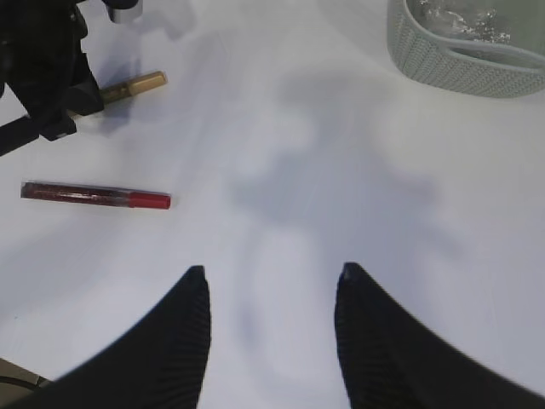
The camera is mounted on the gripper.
Does reaching the crumpled plastic sheet seen at column 465, row 22 mean moving the hand left or right?
[A] right
[B] left
=> A
what depth is the crumpled plastic sheet seen at column 465, row 22 at
[A] 359 mm
[B] 1162 mm
[C] 199 mm
[D] 646 mm
=> A
